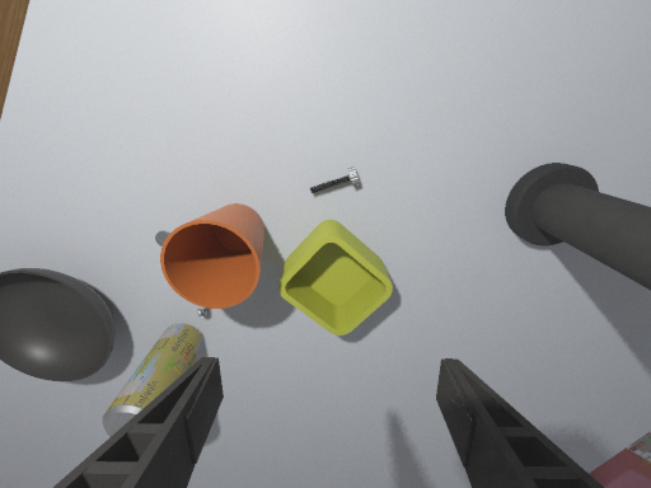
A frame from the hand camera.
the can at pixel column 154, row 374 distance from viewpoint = 0.336 m.
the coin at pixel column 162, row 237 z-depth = 0.372 m.
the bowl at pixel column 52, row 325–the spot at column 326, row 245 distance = 0.372 m.
